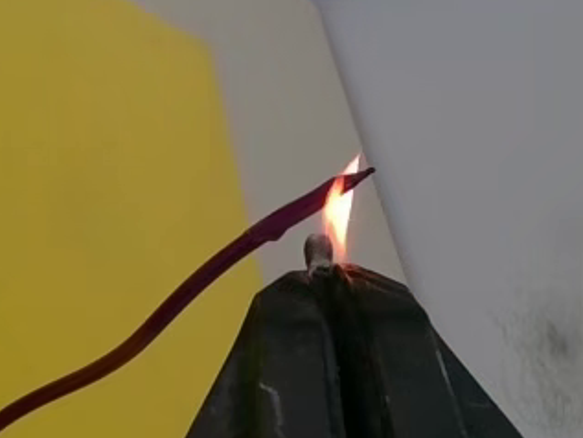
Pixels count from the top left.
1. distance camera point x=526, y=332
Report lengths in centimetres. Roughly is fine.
66 centimetres.
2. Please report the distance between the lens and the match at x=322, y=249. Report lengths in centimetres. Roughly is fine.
10 centimetres.
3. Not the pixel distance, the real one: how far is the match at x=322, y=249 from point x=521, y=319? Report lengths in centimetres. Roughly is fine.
61 centimetres.
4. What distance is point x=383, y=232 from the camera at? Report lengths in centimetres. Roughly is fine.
74 centimetres.
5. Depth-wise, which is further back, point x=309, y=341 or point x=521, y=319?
Point x=521, y=319.
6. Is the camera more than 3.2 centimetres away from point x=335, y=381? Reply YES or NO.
YES.
